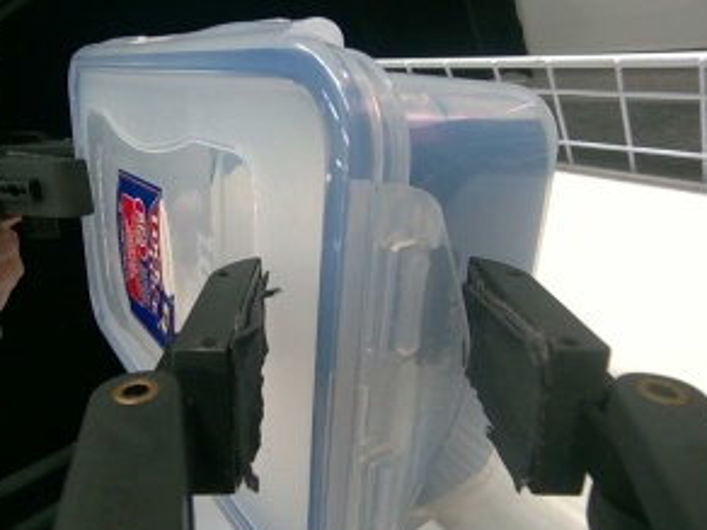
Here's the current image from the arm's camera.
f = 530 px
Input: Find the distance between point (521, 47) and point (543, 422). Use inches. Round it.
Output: About 75 inches
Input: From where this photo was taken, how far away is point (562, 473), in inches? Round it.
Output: About 3 inches
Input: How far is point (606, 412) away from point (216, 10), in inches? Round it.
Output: About 52 inches
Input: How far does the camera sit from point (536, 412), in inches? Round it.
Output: About 3 inches
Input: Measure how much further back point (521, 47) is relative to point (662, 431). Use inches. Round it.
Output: About 67 inches
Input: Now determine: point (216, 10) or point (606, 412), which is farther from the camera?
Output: Point (216, 10)
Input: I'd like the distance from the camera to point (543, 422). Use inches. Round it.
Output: About 3 inches
